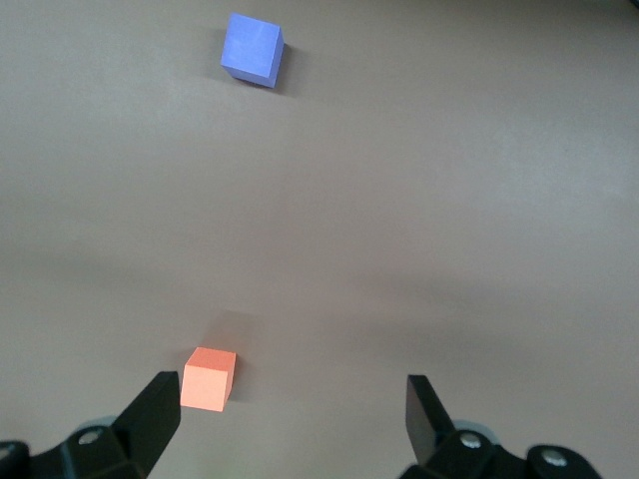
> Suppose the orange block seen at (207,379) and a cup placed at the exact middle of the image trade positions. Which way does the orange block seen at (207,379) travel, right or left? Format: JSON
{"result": "right"}
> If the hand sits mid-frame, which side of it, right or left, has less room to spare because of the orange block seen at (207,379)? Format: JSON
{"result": "left"}
